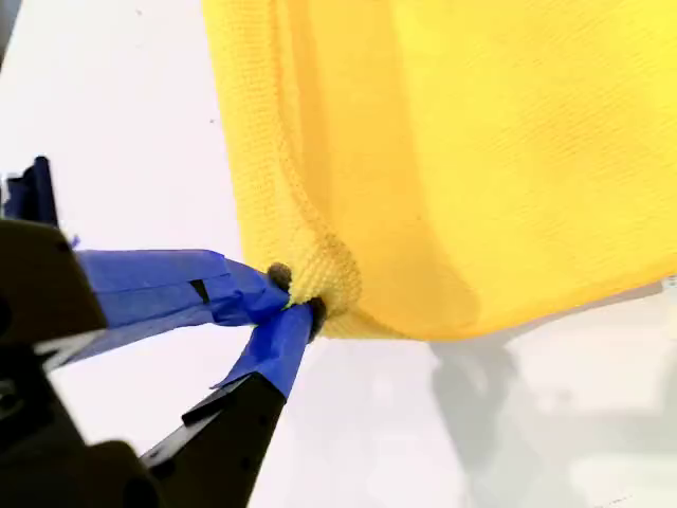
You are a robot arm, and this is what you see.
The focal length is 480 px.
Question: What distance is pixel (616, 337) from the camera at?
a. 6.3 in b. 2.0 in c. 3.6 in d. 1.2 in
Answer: a

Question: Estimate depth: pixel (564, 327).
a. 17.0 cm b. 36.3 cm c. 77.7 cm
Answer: a

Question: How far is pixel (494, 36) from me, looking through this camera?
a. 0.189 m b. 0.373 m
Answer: a

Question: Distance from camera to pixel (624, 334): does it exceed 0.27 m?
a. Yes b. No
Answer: b

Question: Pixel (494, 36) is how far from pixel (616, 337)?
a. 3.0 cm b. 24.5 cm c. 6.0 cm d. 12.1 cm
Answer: d

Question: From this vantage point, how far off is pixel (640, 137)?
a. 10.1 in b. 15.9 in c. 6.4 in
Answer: c

